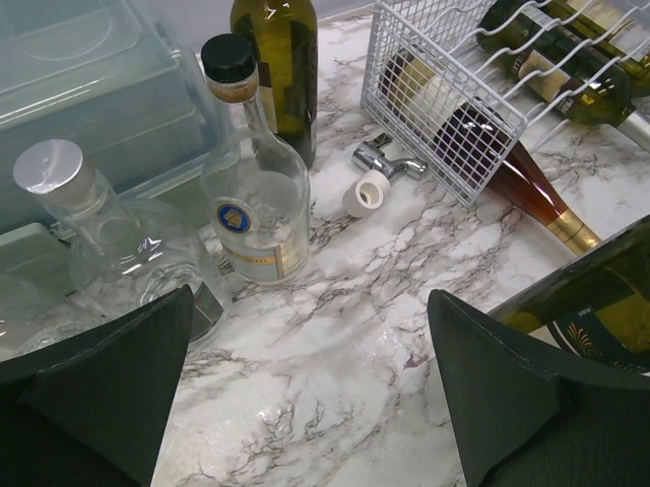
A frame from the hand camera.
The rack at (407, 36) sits 35.6 cm from the gripper's fingertips.
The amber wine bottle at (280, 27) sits 25.8 cm from the gripper's fingertips.
